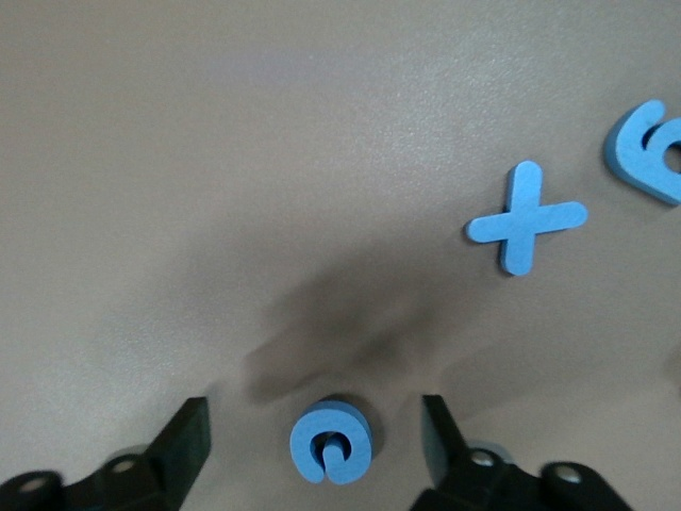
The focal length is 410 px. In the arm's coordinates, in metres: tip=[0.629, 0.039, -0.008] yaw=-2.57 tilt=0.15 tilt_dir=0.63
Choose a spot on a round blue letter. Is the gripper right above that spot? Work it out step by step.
Round blue letter: pixel (331, 441)
Spot straight below the gripper: (315, 407)
Gap right in the picture ≈ 0.007 m
Gap up in the picture ≈ -0.009 m
Picture right, in the arm's axes = (cos(yaw), sin(yaw)) = (cos(-2.57), sin(-2.57)) = (-0.841, -0.541)
Picture up, in the arm's axes = (-sin(yaw), cos(yaw)) = (0.541, -0.841)
Move = gap right × picture right + gap up × picture up = 0.007 × (-0.841, -0.541) + (-0.009) × (0.541, -0.841) = (-0.011, 0.004) m
New position = tip + move = (0.629, 0.039) + (-0.011, 0.004) = (0.618, 0.043) m
Length of the move = √((-0.011)² + 0.004²) = 0.012 m
Lined up (within 0.02 m)? 0.012 < 0.02, so yes
